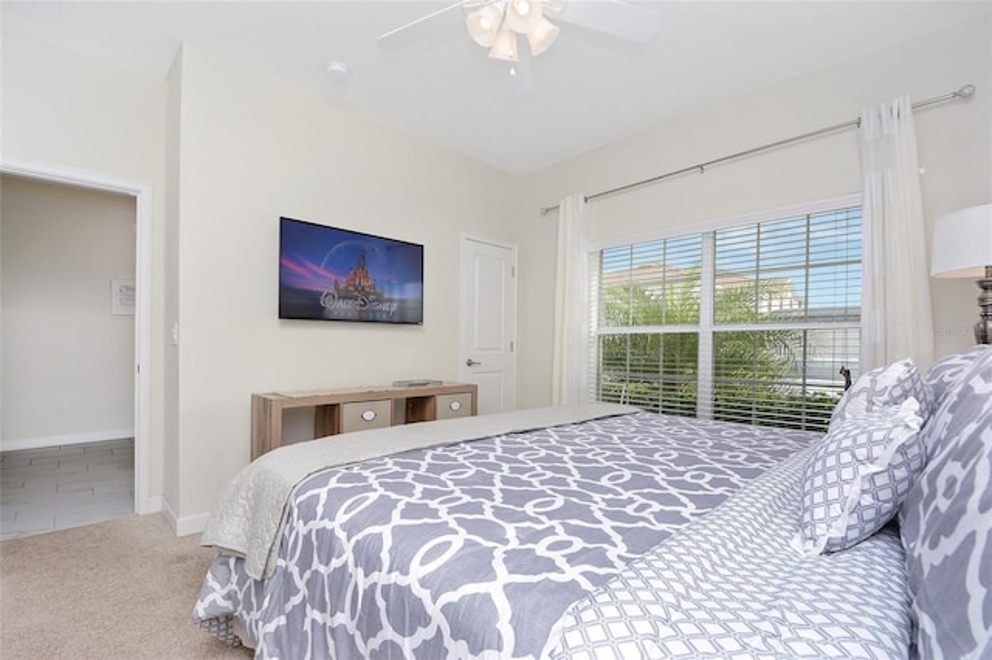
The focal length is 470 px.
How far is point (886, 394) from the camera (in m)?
1.352
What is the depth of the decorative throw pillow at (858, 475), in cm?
91.4
